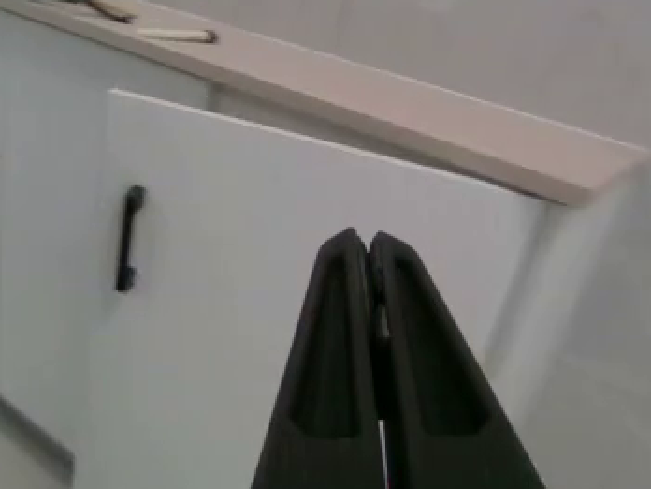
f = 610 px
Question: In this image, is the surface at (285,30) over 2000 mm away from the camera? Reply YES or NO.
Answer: NO.

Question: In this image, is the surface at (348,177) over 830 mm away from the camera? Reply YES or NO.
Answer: NO.

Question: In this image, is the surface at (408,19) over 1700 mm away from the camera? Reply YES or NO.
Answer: NO.

